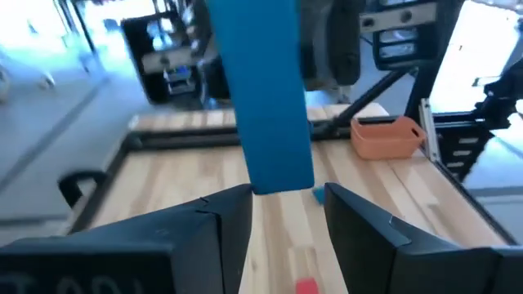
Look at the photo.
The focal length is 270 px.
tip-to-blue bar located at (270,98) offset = Left: 0.3 inches, up: 1.6 inches and back: 0.2 inches.
